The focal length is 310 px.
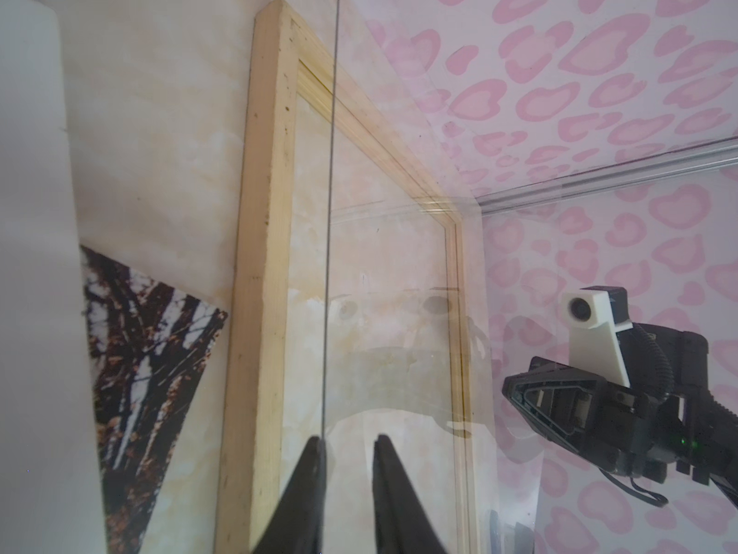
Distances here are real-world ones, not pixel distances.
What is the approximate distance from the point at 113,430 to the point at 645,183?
0.782m

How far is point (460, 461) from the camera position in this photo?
0.377m

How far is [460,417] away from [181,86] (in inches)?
15.60

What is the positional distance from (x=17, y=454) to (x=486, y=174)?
0.658 meters

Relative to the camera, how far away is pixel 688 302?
21.51 inches

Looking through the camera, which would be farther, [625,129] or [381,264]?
[625,129]

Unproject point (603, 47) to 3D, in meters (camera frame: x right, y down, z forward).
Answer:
(0.252, -0.233, 0.357)

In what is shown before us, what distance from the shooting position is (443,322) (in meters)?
0.387

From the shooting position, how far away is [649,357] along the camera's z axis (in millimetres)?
315

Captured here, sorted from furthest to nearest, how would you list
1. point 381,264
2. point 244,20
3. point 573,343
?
point 573,343
point 381,264
point 244,20

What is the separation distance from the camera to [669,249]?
0.565m

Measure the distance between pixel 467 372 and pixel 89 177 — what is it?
39.7cm

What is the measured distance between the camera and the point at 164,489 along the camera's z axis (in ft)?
0.342

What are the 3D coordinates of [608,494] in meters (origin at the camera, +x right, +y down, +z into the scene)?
(0.400, 0.342, 0.556)

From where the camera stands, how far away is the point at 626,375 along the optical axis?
0.299 meters

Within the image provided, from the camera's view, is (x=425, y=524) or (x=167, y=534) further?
(x=167, y=534)

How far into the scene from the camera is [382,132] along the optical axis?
0.774ft
